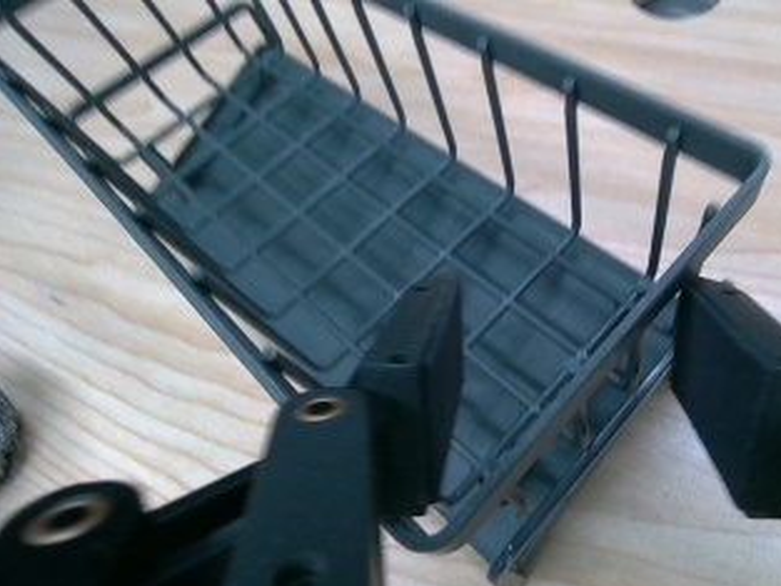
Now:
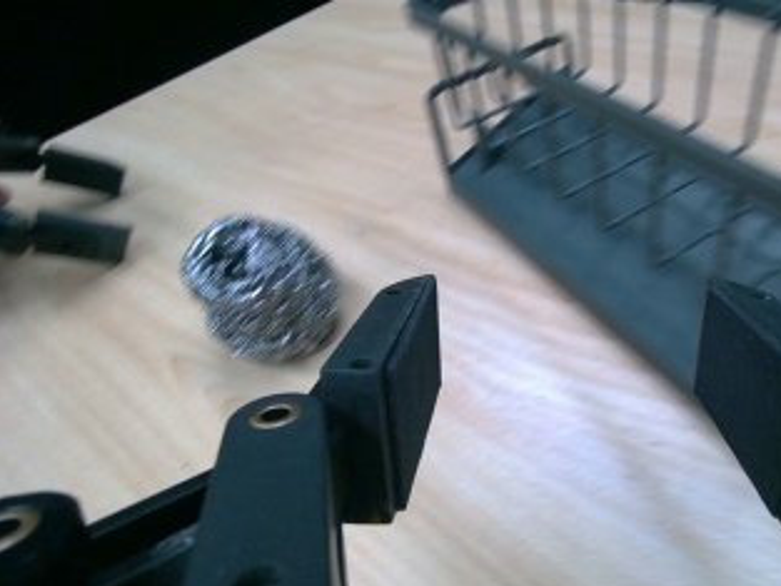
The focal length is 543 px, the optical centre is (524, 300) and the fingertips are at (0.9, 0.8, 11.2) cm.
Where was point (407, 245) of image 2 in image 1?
[112, 309]
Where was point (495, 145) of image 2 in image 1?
[188, 168]
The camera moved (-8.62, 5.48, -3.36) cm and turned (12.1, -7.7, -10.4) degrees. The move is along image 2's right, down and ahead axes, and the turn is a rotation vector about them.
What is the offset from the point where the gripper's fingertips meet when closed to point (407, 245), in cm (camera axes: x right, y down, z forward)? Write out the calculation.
In image 1: (112, 309)
Lens distortion: small
With the camera's turn undone = (112, 309) rotated by (-12.1, 7.7, 10.4) degrees = (208, 356)
Disparity in x = 208 − 407 = -199 px
Pixels from centre = 208 − 524 = -316 px
Depth = (focal length × move right − pixels from centre × move ahead) ÷ disparity = (543 × (-8.62) − (-316) × (-3.36)) ÷ (-199) = (-4680.66 − 1061.76) ÷ (-199) = -5742.42 ÷ (-199) = 28.9 cm
Right of the camera = (x − centre x) × depth ÷ focal length = (407 − 524) × 28.9 ÷ 543 = -6.2 cm
Down from the camera = (y − centre y) × depth ÷ focal length = (245 − 300) × 28.9 ÷ 543 = -2.9 cm
From the fingertips = (right, down, depth) − fingertips = (-6.2, -2.9, 28.9) − (0.9, 0.8, 11.2) = (-7.1, -3.7, 17.7) cm
Between the fingers? no
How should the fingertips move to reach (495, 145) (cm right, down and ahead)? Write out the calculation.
In image 1: (188, 168)
Lens distortion: small
With the camera's turn undone = (188, 168) rotated by (-12.1, 7.7, 10.4) degrees = (307, 243)
Disparity in x = 307 − 495 = -188 px
Pixels from centre = 307 − 524 = -217 px
Depth = (focal length × move right − pixels from centre × move ahead) ÷ disparity = (543 × (-8.62) − (-217) × (-3.36)) ÷ (-188) = (-4680.66 − 729.12) ÷ (-188) = -5409.78 ÷ (-188) = 28.8 cm
Right of the camera = (x − centre x) × depth ÷ focal length = (495 − 524) × 28.8 ÷ 543 = -1.5 cm
Down from the camera = (y − centre y) × depth ÷ focal length = (145 − 300) × 28.8 ÷ 543 = -8.2 cm
From the fingertips = (right, down, depth) − fingertips = (-1.5, -8.2, 28.8) − (0.9, 0.8, 11.2) = (-2.4, -9.0, 17.6) cm
Between the fingers? no
